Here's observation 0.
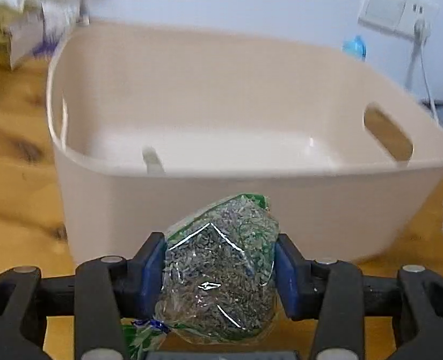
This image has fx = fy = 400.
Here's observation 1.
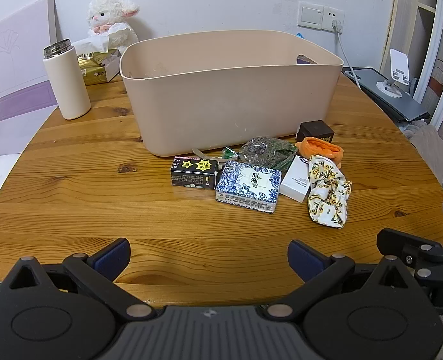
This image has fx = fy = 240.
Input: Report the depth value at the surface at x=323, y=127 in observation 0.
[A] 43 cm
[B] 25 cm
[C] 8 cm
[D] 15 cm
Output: A
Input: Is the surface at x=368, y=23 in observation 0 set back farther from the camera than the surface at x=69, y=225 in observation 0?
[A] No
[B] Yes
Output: B
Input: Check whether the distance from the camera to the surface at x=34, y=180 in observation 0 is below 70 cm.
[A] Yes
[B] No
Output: A
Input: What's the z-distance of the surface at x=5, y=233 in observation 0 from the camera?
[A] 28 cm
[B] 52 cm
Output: A
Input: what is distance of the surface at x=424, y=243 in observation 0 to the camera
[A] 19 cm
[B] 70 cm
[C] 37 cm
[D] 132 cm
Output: C
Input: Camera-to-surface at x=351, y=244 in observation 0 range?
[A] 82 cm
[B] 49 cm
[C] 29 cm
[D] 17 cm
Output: C
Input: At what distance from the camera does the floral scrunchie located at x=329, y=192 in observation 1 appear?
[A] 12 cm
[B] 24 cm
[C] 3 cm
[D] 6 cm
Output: B
